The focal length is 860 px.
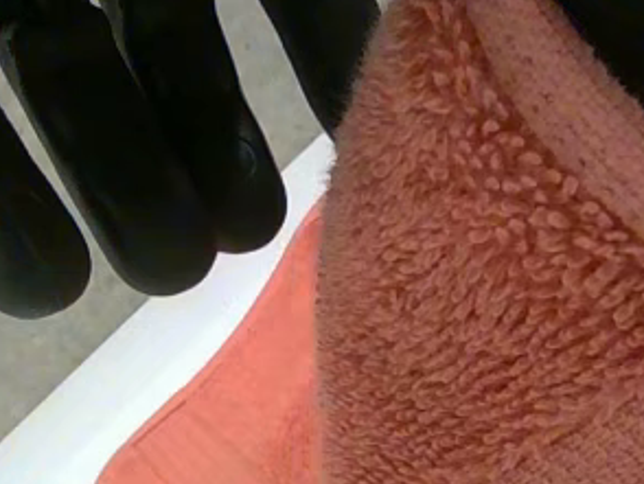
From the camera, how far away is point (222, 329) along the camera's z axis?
51.2 cm

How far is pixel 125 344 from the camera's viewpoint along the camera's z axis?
1.985 feet

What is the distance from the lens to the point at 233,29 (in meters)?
0.66

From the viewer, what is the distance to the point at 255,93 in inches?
26.27

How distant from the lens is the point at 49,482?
0.48 metres

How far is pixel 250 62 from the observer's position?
66.3cm
